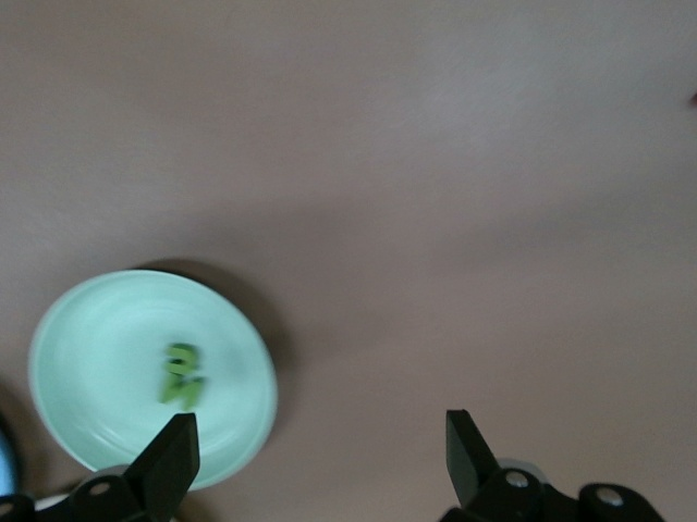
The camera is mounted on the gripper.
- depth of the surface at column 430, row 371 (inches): 13.1
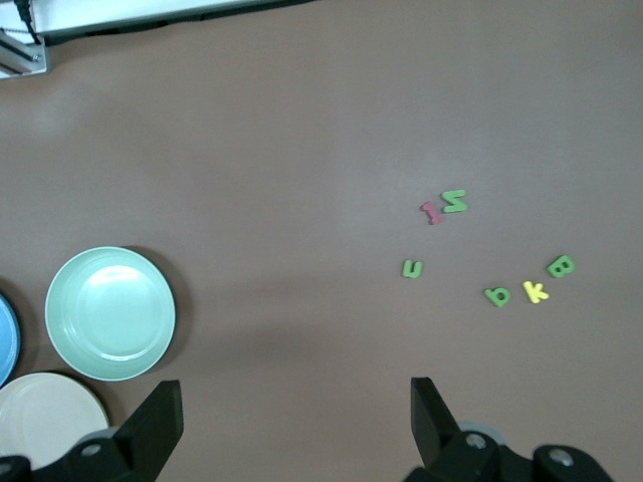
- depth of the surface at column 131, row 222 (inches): 21.6
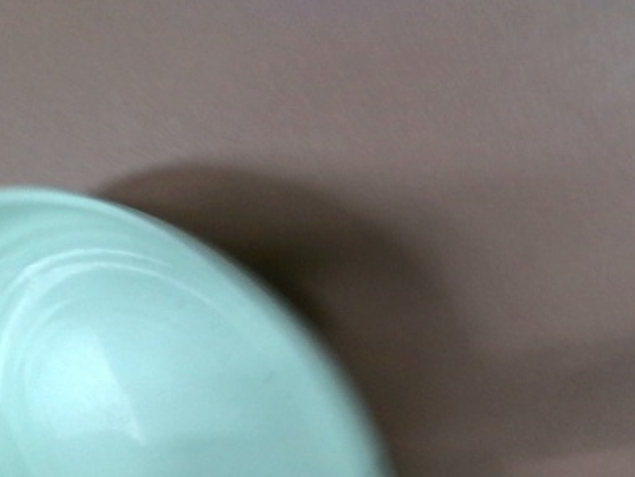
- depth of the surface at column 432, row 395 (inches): 8.0
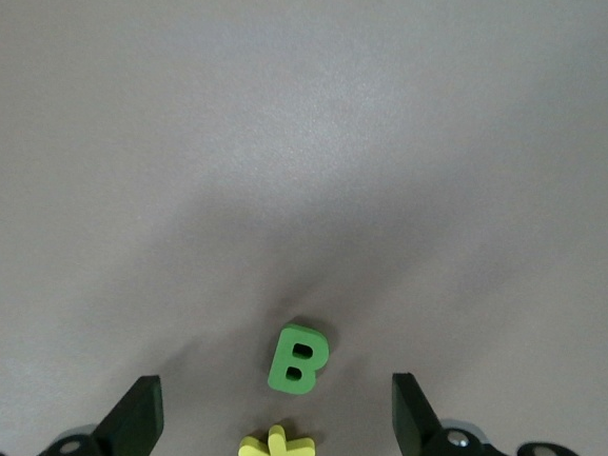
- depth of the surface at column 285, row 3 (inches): 6.9
